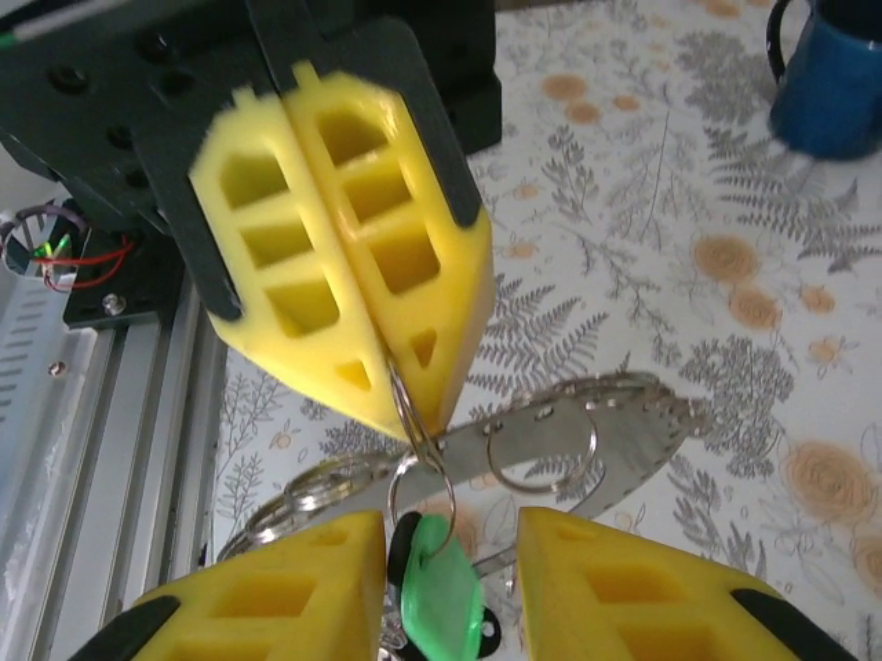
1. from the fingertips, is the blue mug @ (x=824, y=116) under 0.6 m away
Yep
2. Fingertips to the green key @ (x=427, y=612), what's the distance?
Approx. 0.015 m
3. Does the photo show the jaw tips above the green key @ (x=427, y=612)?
Yep
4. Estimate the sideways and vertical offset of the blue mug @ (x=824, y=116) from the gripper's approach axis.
Right: 0.262 m, up: 0.050 m
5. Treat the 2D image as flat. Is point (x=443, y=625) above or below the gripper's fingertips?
Below
